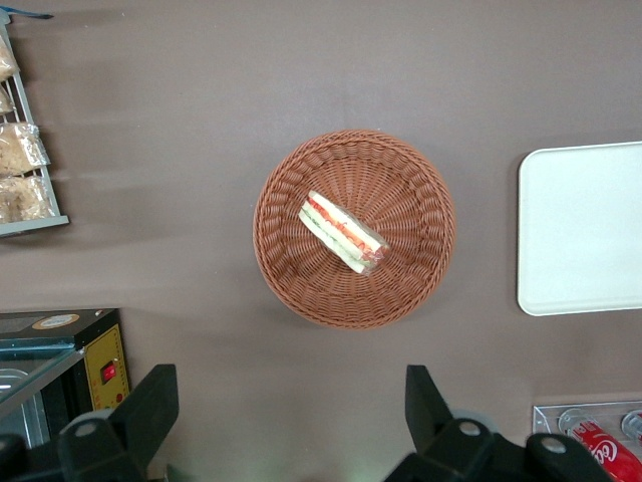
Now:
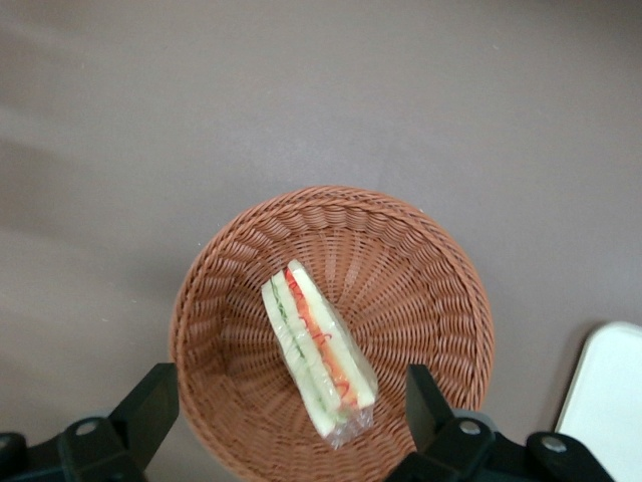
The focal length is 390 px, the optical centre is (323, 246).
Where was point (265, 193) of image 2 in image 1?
[277, 158]
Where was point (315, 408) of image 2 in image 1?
[350, 261]
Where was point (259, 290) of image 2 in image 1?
[297, 218]
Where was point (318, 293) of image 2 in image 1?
[332, 203]
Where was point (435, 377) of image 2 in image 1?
[426, 230]
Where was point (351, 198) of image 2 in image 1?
[329, 139]
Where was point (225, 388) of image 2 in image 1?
[301, 283]
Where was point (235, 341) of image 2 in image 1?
[296, 254]
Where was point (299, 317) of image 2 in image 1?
[325, 221]
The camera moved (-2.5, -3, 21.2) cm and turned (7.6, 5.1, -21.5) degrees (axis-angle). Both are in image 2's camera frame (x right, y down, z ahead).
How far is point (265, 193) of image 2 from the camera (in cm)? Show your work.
Same point in image 1: (277, 158)
Lens distortion: small
Corrected for the turn = (277, 158) rotated by (-7.6, -5.1, 21.5) degrees = (269, 192)
Shift in x = 269 - 265 = 4 px, too small to triangulate
Estimated depth ≈ 39.4 cm
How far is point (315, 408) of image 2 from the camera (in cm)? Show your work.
Same point in image 1: (350, 261)
Lens distortion: small
Corrected for the turn = (350, 261) rotated by (-7.6, -5.1, 21.5) degrees = (299, 315)
Shift in y = 315 - 408 = -93 px
Pixels from centre = 315 - 246 = 69 px
Depth = (focal length * move down - pixels from centre * move ahead) / shift = (390 * (-3) - 69 * 21.2) / (-93) = (-1170 - 1462.8) / (-93) = -2632.8 / (-93) = 28.3 cm
